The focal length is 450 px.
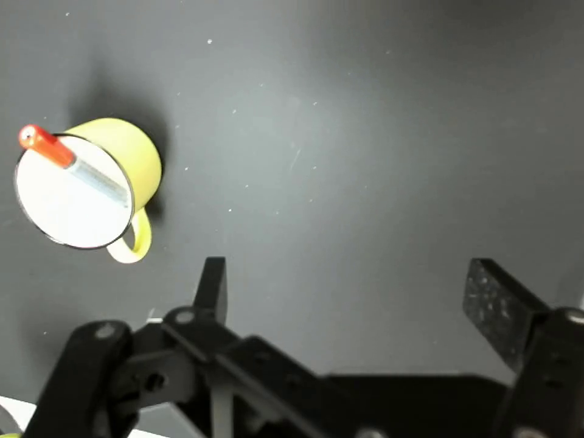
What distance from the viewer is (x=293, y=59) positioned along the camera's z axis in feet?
1.21

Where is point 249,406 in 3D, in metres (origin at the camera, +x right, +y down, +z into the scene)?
(-0.009, 0.037, 0.087)

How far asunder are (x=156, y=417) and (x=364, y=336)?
287mm

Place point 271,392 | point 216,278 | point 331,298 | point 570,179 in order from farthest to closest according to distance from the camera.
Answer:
1. point 331,298
2. point 570,179
3. point 216,278
4. point 271,392

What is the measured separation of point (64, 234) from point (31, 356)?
0.27 metres

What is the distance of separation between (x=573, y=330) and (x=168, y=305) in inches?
16.71

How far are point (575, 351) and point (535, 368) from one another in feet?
0.04

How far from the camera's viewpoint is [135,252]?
38.5 cm

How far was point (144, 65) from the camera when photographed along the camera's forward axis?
376 millimetres

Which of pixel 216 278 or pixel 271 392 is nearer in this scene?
pixel 271 392

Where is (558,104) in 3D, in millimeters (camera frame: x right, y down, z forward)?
(213, -92, 372)

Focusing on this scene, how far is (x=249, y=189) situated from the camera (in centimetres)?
41.7

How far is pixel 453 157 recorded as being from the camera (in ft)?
1.29

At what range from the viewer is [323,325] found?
1.565 ft

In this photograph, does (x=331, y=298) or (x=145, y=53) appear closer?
(x=145, y=53)

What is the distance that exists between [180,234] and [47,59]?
7.70 inches

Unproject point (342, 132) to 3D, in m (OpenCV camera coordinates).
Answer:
(0.043, -0.075, 0.390)

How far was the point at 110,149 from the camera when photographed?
335mm

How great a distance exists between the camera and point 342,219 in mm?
424

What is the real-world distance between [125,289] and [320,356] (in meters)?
0.23

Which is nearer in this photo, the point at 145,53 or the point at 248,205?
the point at 145,53

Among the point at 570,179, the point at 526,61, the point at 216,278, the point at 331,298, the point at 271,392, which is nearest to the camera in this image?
the point at 271,392

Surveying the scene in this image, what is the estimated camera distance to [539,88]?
14.47 inches
